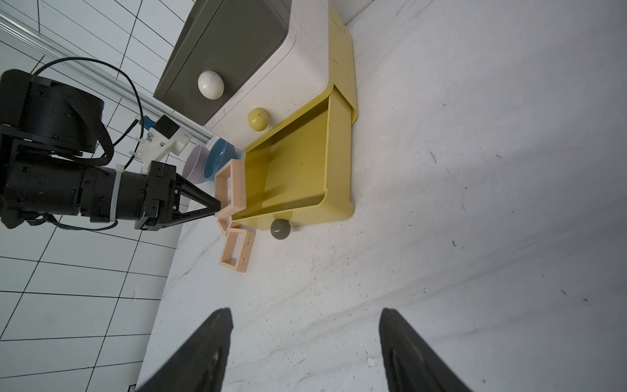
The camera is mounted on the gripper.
Out of the point at 275,182 and the point at 520,81, the one further from the camera is the point at 275,182.
Of the point at 380,188 and the point at 45,230, the camera is farther from the point at 45,230.
The point at 464,115 sits 226 millimetres from the camera.
Of the point at 246,229 and the point at 318,68, the one farther from the camera is the point at 246,229.
Measured in 3D, the distance from the point at 246,229 to the point at 520,81 is 403 millimetres.
